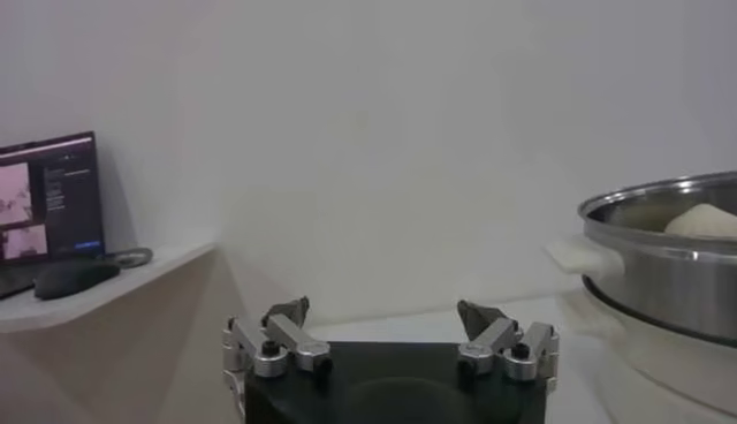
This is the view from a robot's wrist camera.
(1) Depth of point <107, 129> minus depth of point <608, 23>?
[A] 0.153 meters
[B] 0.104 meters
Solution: A
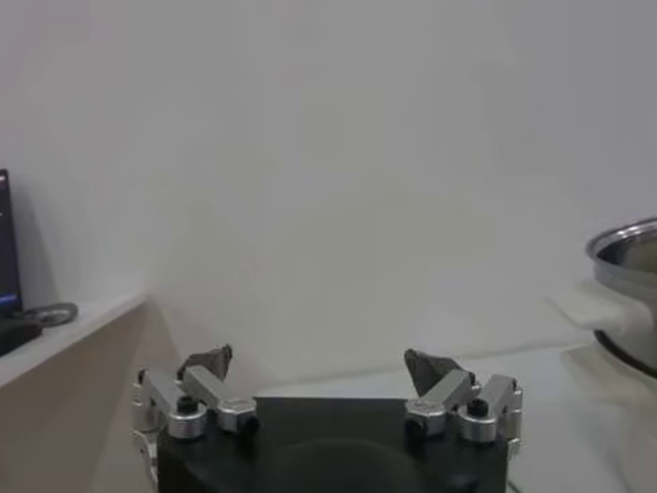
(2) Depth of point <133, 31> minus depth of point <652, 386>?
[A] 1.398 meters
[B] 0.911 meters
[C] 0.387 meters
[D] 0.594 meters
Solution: C
